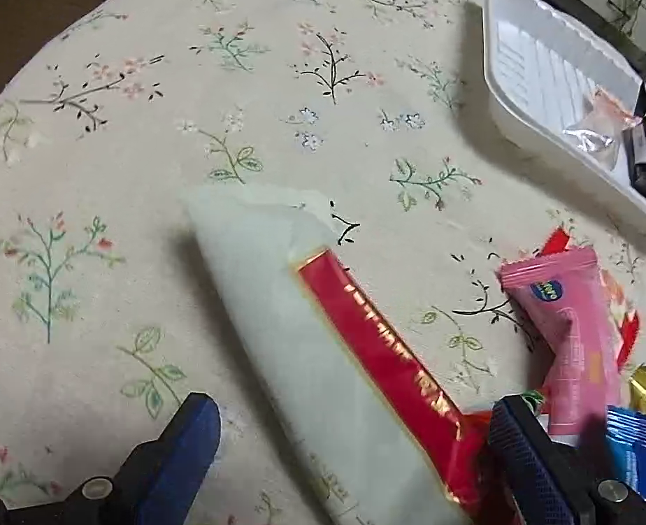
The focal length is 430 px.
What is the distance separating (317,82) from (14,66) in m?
1.153

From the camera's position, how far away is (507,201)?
0.218 m

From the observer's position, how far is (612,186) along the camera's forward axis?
0.221 metres

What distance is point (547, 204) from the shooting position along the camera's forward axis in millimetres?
231

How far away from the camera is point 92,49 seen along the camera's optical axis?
0.595 ft

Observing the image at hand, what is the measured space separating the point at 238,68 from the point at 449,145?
0.117m

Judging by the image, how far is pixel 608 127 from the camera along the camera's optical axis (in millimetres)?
279

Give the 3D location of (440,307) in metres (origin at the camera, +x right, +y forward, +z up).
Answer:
(0.048, 0.173, -0.018)

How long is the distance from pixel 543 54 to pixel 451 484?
1.296ft

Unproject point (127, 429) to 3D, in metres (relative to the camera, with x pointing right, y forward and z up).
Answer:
(-0.062, 0.118, -0.051)

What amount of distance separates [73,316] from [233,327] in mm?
56

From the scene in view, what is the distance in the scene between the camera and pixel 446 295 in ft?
0.582

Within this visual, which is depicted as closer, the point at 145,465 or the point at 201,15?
the point at 145,465

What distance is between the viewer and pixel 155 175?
160mm

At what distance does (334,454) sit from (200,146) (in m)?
0.130

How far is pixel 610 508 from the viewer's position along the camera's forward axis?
0.189 feet

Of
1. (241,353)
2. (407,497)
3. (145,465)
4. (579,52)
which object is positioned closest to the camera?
(145,465)

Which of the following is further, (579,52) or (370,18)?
(579,52)

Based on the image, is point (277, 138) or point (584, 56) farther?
point (584, 56)

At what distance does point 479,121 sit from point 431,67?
48 mm

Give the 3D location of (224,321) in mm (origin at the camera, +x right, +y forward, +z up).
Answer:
(-34, 143, -19)

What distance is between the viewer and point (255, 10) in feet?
0.751

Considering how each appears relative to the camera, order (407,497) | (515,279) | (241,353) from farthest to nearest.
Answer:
(515,279) → (241,353) → (407,497)
